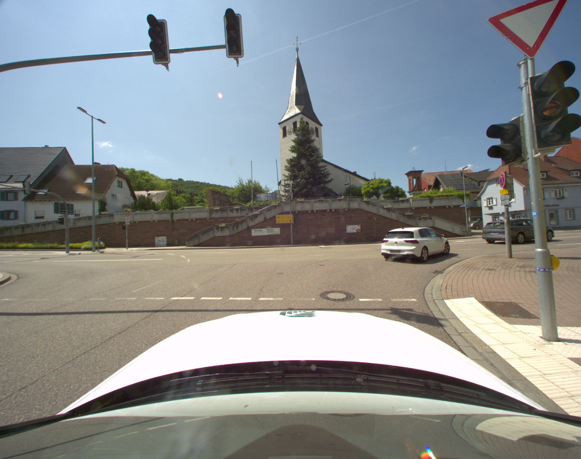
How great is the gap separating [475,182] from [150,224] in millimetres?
56384

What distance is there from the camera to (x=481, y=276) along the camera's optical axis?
5760 mm

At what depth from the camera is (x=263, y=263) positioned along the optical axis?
10.2m

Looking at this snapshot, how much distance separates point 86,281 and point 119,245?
2750 cm

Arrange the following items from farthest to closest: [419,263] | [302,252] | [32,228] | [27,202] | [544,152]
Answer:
[27,202], [32,228], [302,252], [419,263], [544,152]

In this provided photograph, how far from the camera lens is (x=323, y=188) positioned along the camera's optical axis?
3640 cm

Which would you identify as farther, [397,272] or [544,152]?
[397,272]

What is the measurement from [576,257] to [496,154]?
876 cm

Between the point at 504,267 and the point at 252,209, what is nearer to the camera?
the point at 504,267

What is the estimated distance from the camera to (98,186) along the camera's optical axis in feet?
114

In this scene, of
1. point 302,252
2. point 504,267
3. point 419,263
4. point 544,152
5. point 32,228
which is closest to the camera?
point 544,152

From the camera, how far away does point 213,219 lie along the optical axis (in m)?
29.7

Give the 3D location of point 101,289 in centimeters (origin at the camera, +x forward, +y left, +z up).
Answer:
(607, 538, -168)

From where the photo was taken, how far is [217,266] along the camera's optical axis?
9.81 metres

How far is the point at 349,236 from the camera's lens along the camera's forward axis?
26435mm

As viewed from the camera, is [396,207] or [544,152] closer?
[544,152]

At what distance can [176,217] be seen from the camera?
2920 cm

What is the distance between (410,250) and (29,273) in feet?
53.2

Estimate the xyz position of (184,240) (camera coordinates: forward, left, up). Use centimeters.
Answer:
(2959, 1499, -160)

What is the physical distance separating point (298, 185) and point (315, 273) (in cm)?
2572

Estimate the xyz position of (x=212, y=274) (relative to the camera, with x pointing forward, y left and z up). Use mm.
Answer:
(7618, 2872, -1616)

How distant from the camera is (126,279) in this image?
735 cm

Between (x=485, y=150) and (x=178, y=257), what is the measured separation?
14.9m
